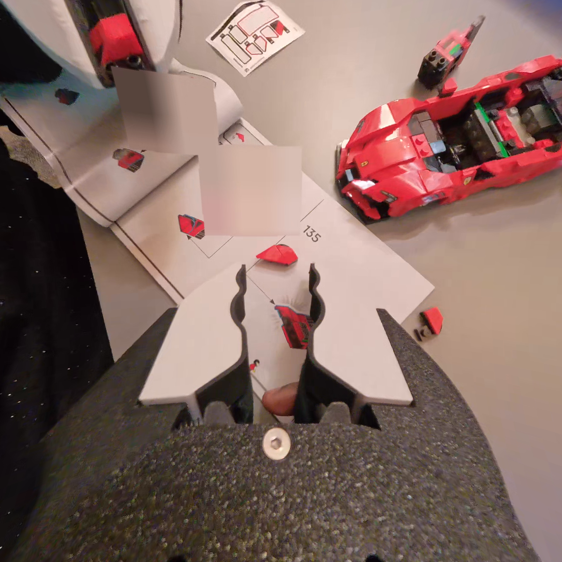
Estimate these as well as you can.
Input: From this vantage point, how far off is the surface at (81, 118)?
[A] 86 millimetres [B] 385 millimetres [C] 41 millimetres [D] 182 millimetres
Output: [D] 182 millimetres
Input: What's the distance from my viewpoint to the surface at (108, 231)?
[A] 168 millimetres [B] 81 millimetres [C] 348 millimetres
Output: [A] 168 millimetres
Input: The surface at (315, 12) is how far from the camera?
[A] 199 millimetres [B] 103 millimetres
Output: [A] 199 millimetres
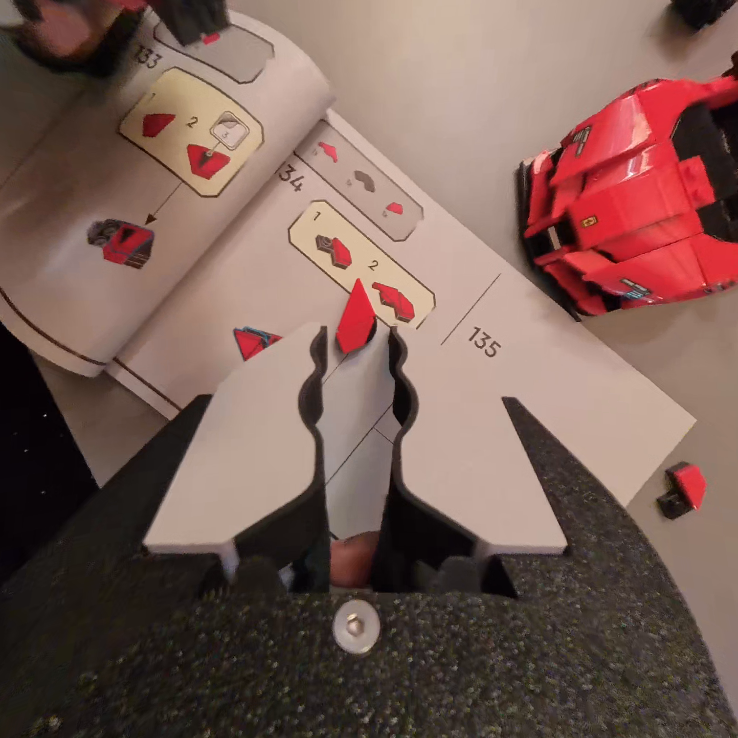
Input: From this vantage point, how far off is the surface at (95, 447)?
[A] 282 millimetres [B] 37 millimetres [C] 144 millimetres [D] 73 millimetres
Output: [C] 144 millimetres
Input: What's the distance from my viewpoint to the surface at (584, 70)?
[A] 149 millimetres [B] 299 millimetres
Output: [A] 149 millimetres
Input: The surface at (682, 220) is how far from the camera?
[A] 128 millimetres [B] 199 millimetres
Output: [A] 128 millimetres
